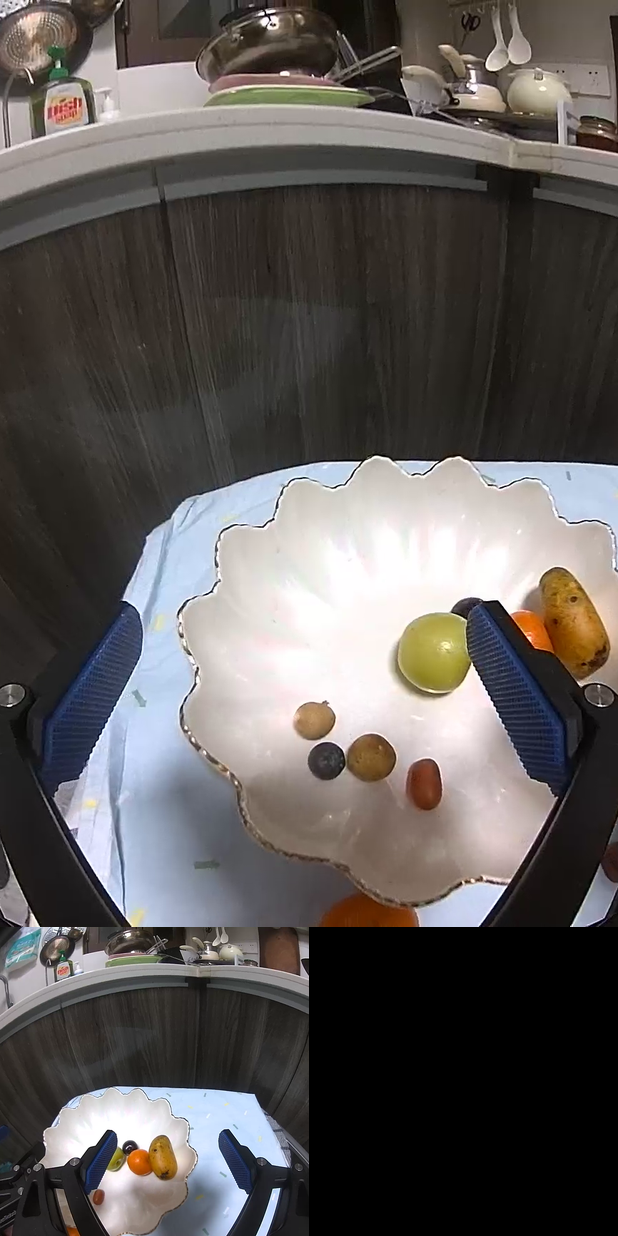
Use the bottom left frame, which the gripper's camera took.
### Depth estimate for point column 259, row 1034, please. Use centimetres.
29.3 cm, roughly.

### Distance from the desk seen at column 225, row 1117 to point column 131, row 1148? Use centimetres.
Roughly 21.6 cm.

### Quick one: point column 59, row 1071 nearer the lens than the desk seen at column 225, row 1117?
Nope

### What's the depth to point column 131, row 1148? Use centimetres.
Its depth is about 23.9 cm.

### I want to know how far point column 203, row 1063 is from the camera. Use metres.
Its depth is about 0.574 m.

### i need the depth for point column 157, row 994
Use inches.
It's 15.6 in away.

